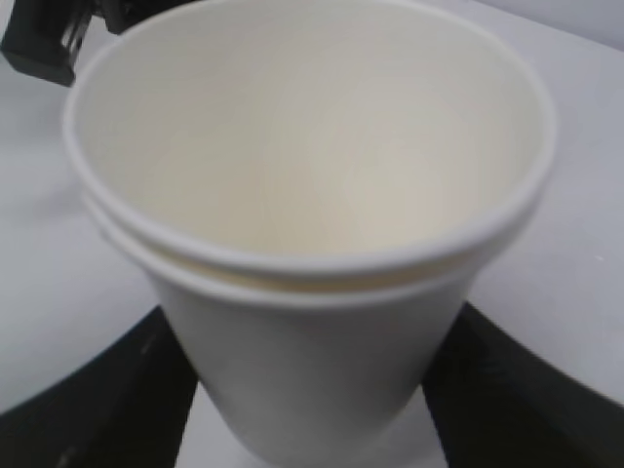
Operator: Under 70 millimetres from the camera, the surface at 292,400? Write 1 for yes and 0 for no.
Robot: 0
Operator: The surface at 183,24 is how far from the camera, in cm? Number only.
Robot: 9.2
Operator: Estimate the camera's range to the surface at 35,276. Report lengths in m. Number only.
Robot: 0.208
